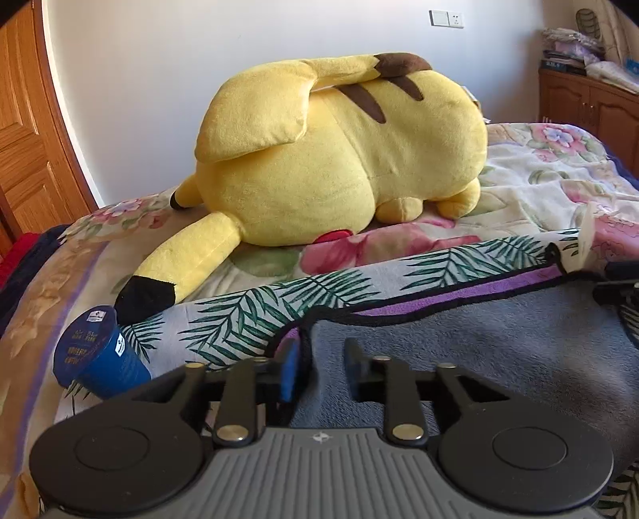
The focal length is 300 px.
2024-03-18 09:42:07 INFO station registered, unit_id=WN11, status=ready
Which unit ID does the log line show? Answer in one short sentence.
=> The unit ID is WN11.
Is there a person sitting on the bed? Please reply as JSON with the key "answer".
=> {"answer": "no"}
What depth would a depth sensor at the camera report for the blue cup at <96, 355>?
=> 14.8 centimeters.
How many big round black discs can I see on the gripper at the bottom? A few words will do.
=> Two black discs
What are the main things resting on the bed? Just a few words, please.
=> Yellow plush toy, blue cup, leaf-print cloth, grey cloth
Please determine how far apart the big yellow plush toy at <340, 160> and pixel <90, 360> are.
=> 29.1 centimeters.
